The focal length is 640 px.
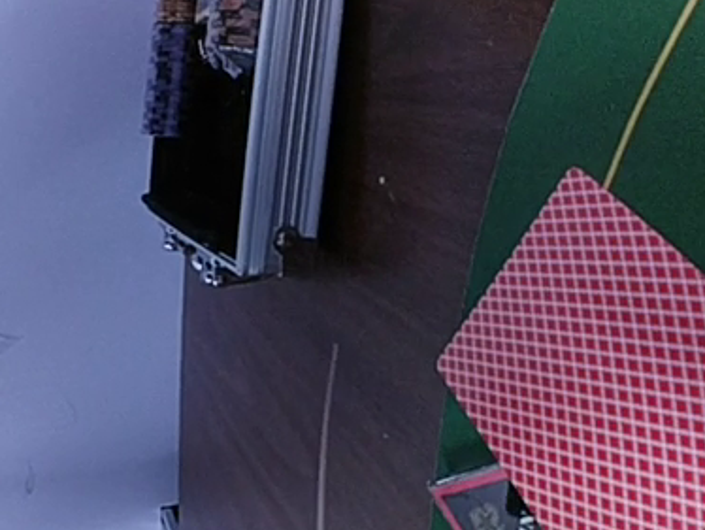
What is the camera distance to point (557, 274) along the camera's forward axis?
0.141 meters

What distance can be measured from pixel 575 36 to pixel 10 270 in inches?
18.90

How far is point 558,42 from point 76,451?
0.563 metres

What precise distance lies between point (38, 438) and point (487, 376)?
0.517 meters

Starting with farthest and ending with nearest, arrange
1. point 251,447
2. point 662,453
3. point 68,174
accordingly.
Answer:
point 68,174, point 251,447, point 662,453

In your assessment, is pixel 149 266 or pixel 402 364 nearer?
pixel 402 364

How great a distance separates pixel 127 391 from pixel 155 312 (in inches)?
3.25

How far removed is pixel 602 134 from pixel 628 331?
4.4 centimetres

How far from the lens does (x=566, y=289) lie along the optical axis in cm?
13.8

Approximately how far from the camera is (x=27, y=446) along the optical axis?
52.8 cm

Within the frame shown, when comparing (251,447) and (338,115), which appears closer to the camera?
(338,115)

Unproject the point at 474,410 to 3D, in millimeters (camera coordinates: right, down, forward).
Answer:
(30, 35, 153)

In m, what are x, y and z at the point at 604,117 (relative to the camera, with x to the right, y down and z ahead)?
(0.056, -0.033, 0.134)

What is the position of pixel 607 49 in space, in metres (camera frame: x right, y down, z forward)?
(0.057, -0.049, 0.131)

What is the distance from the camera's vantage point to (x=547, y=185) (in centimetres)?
15.1

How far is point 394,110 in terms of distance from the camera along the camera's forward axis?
0.709 ft

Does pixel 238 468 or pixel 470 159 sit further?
pixel 238 468

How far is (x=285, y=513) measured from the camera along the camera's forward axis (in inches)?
12.31

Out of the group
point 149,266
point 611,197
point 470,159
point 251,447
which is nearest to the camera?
point 611,197

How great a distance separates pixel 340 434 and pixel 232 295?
0.148 m

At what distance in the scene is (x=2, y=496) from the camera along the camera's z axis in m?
0.529

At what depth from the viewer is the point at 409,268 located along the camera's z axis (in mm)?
211

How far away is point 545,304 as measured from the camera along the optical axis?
0.142m
